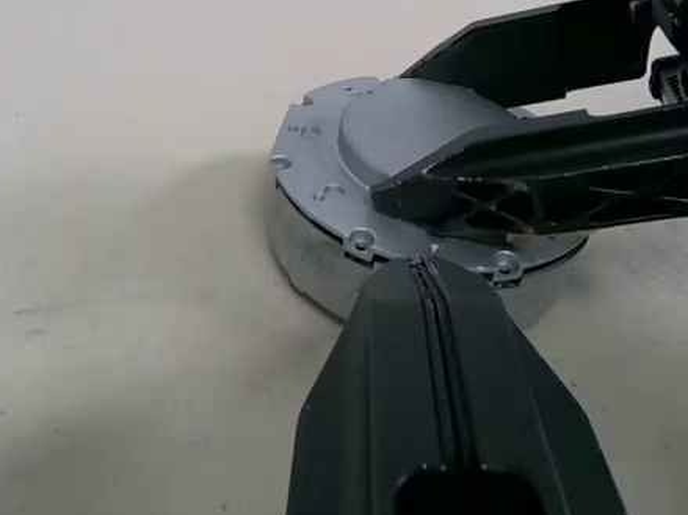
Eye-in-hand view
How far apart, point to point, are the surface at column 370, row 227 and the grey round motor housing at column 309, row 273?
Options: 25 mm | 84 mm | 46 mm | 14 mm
25 mm
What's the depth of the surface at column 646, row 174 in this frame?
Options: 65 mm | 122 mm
122 mm
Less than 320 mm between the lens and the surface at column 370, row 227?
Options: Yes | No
Yes
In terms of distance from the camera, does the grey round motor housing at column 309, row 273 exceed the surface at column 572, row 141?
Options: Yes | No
Yes
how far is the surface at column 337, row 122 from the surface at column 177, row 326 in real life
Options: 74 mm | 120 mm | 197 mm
74 mm
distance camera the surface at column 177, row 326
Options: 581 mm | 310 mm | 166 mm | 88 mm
166 mm
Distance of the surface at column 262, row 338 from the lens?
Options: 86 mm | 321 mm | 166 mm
166 mm
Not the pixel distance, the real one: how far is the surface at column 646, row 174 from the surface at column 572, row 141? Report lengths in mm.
16 mm
